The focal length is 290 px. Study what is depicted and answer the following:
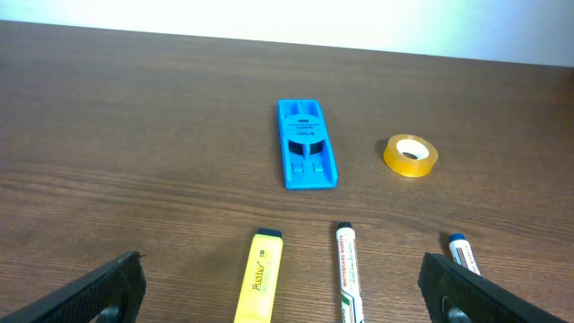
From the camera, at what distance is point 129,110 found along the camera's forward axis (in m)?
0.39

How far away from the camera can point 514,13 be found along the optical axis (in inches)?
20.72

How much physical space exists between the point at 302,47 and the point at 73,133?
41.7 cm

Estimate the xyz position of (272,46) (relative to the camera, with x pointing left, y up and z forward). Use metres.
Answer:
(0.024, 0.224, 0.569)

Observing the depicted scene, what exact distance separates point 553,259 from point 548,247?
14 millimetres

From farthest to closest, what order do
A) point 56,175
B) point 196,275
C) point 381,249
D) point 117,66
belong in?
point 117,66 → point 56,175 → point 381,249 → point 196,275

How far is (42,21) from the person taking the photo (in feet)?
1.93

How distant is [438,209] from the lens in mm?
296

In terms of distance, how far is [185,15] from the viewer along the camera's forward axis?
22.16 inches

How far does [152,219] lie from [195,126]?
0.14 m

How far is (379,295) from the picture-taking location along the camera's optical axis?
230 millimetres

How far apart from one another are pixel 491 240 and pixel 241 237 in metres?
0.23

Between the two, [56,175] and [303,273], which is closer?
[303,273]

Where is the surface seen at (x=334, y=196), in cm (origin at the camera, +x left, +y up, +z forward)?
(-5.1, -3.8, 30.2)

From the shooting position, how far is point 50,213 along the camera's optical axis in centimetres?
26.9

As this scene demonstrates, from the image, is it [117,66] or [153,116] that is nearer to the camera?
[153,116]

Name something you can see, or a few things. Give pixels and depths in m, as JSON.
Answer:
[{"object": "yellow highlighter", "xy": [260, 278], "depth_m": 0.222}, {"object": "white marker", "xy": [347, 269], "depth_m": 0.231}]

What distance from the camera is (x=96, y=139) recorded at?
1.137 ft
